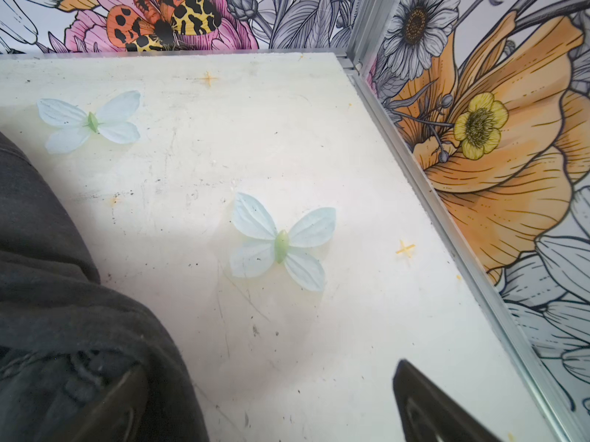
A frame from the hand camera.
Question: Give me the range from the camera to the spot at (x=478, y=117).
A) 6.7 cm
B) 14.5 cm
C) 31.3 cm
Answer: C)

Question: What's the range from the camera to the spot at (x=27, y=77)?
A) 26.5 cm
B) 18.8 cm
Answer: A)

Question: Is the spot at (x=95, y=162) less than 10 cm out from the lens?
A) No
B) Yes
Answer: A)

Question: Looking at this photo, what's the depth of the spot at (x=363, y=400)?
A) 8.6 cm
B) 18.1 cm
Answer: B)

Question: What distance is there between the spot at (x=95, y=162) and the spot at (x=121, y=64)?
A) 7.4 cm
B) 3.5 cm
C) 15.5 cm
Answer: C)

Question: From where the camera stands, is the spot at (x=224, y=172) or the spot at (x=121, y=64) closer?
A) the spot at (x=224, y=172)
B) the spot at (x=121, y=64)
Answer: A)

Question: What is the depth value of the spot at (x=266, y=231)?
A) 36.0 cm
B) 23.3 cm
Answer: B)

Question: Measure the straight-line distance from the spot at (x=363, y=400) to the spot at (x=27, y=77).
A) 46.3 cm
B) 10.5 cm
C) 22.0 cm
D) 5.0 cm
Answer: A)

